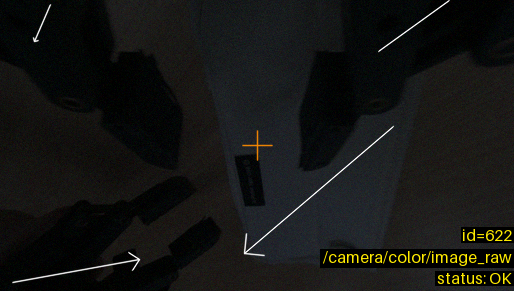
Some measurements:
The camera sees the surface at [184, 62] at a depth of 184 millimeters.
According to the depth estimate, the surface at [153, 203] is 172 millimeters from the camera.
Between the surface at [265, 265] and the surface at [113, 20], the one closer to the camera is the surface at [113, 20].
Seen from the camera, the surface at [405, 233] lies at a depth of 220 millimeters.
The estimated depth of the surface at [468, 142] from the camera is 164 millimeters.
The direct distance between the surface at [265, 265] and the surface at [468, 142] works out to 231 millimeters.
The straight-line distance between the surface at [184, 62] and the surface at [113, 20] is 56 millimeters.
